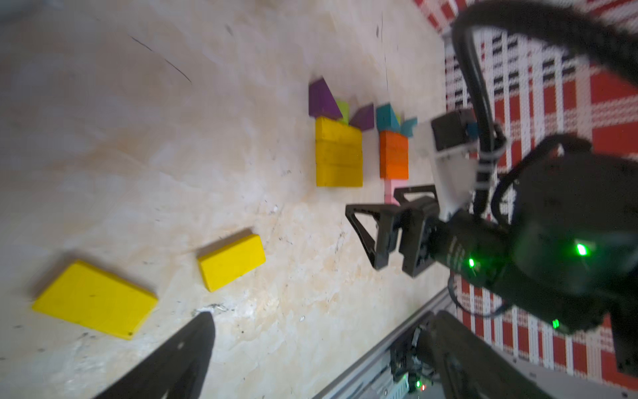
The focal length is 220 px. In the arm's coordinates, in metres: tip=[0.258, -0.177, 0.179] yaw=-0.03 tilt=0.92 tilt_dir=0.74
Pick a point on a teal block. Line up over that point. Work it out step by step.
Teal block: pixel (386, 118)
Spot straight below the gripper: (207, 271)
Offset right in the picture ≈ 0.283 m
Offset up in the picture ≈ 0.221 m
Picture right, in the arm's axes = (cos(yaw), sin(yaw)) = (cos(-0.03), sin(-0.03)) = (1.000, -0.030)
Picture up, in the arm's axes = (-sin(yaw), cos(yaw)) = (0.030, 1.000)
Move = offset right × picture right + offset up × picture up = 0.283 × (1.000, -0.030) + 0.221 × (0.030, 1.000) = (0.290, 0.213) m
Target = tip + move = (0.258, -0.177) + (0.290, 0.213) = (0.548, 0.036) m
Distance to move = √(0.290² + 0.213²) = 0.360 m
Lined up before the move (within 0.02 m)? 0.360 ≥ 0.02, so no
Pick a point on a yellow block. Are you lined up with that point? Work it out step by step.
Yellow block: pixel (89, 298)
Spot straight below the gripper: (207, 271)
Offset right in the picture ≈ -0.075 m
Offset up in the picture ≈ -0.007 m
Picture right, in the arm's axes = (cos(yaw), sin(yaw)) = (cos(-0.03), sin(-0.03)) = (1.000, -0.030)
Picture up, in the arm's axes = (-sin(yaw), cos(yaw)) = (0.030, 1.000)
Move = offset right × picture right + offset up × picture up = -0.075 × (1.000, -0.030) + (-0.007) × (0.030, 1.000) = (-0.075, -0.005) m
Target = tip + move = (0.258, -0.177) + (-0.075, -0.005) = (0.183, -0.182) m
Distance to move = √((-0.075)² + (-0.005)²) = 0.075 m
Lined up (within 0.02 m)? 0.075 ≥ 0.02, so no
